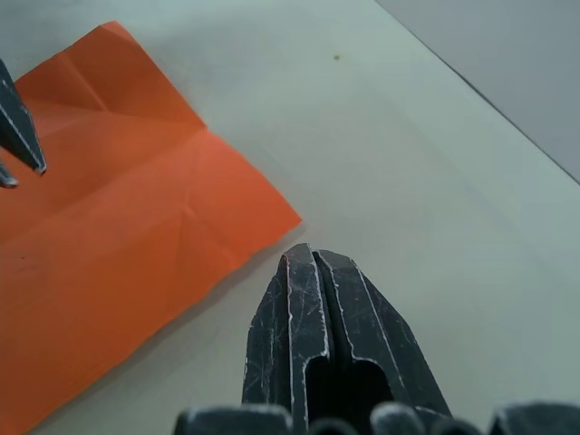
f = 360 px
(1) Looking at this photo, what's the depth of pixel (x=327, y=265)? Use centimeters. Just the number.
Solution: 7.8
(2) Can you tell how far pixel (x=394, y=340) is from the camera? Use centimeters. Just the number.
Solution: 6.2
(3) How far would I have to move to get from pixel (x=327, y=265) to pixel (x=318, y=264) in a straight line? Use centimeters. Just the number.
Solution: 0.3
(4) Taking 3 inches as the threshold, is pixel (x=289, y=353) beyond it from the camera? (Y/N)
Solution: N
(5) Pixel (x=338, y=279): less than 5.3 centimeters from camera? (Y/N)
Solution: N
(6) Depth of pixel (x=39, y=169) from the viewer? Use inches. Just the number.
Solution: 4.9
